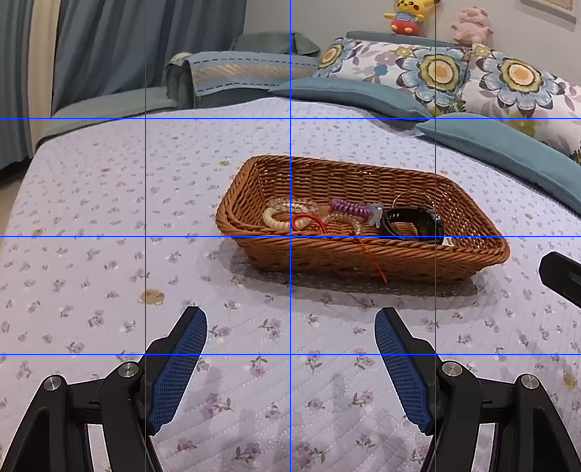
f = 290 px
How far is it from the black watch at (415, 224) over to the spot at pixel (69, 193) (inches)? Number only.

19.9

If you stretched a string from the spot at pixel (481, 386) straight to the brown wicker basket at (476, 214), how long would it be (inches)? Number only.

11.4

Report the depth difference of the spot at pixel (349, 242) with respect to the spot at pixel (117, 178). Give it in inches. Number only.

-7.5

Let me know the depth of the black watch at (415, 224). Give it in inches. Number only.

12.3

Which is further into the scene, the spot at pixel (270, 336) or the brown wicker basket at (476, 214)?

brown wicker basket at (476, 214)

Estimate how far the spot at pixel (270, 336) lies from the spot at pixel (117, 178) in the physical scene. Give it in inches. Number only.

15.0

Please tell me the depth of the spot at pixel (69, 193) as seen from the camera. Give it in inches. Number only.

14.2

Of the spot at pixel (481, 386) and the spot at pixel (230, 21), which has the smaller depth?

spot at pixel (481, 386)

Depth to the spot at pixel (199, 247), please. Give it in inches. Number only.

11.4

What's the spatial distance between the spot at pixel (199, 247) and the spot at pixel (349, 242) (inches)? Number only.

6.1

